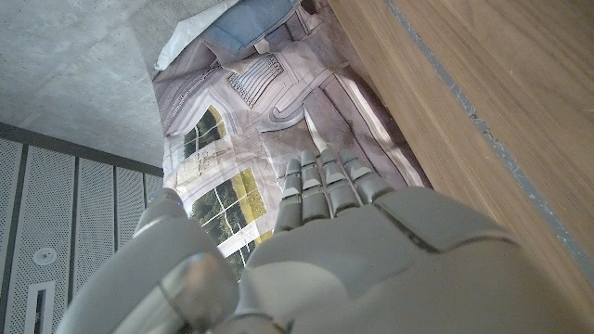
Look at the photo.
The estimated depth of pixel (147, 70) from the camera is 1.01 m.
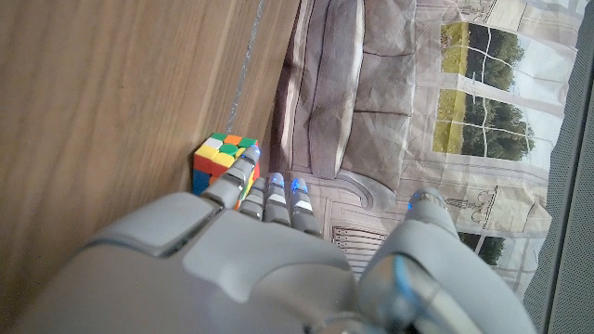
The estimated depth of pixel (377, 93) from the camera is 0.57 m.
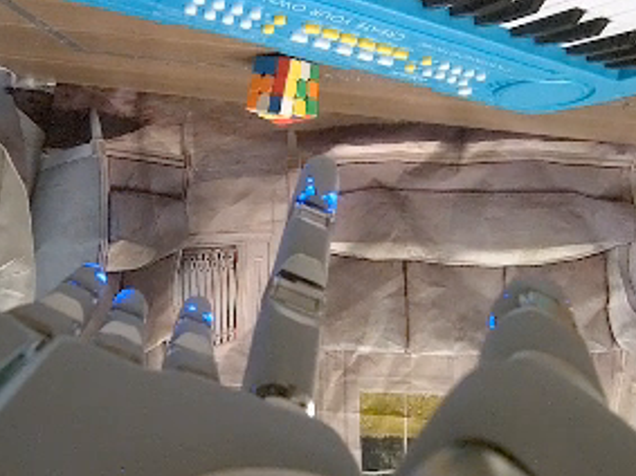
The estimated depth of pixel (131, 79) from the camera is 0.75 m.
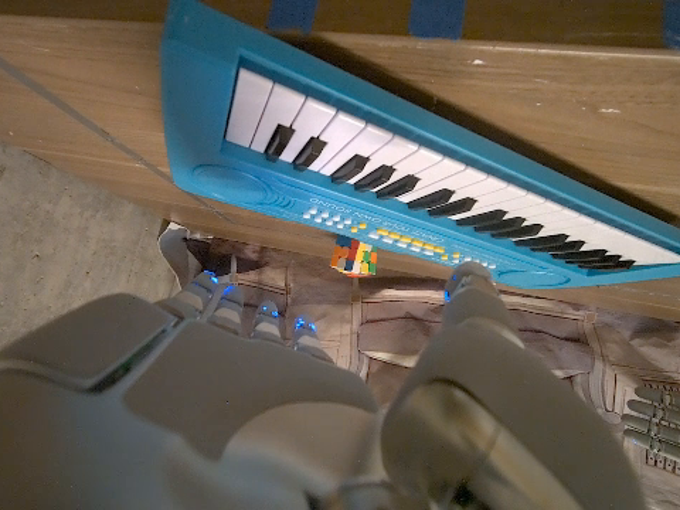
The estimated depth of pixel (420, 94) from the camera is 0.18 m.
